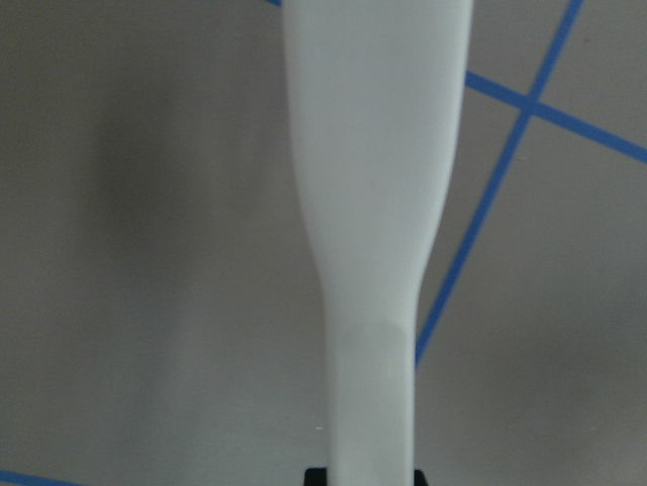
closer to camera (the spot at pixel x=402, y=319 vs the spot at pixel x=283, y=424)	the spot at pixel x=402, y=319
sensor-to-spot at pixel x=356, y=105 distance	14.3 centimeters
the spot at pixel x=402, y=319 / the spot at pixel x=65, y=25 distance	28.2 centimeters
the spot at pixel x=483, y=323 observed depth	39.0 centimeters
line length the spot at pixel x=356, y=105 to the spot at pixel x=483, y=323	29.7 centimeters
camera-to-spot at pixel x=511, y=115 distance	34.8 centimeters
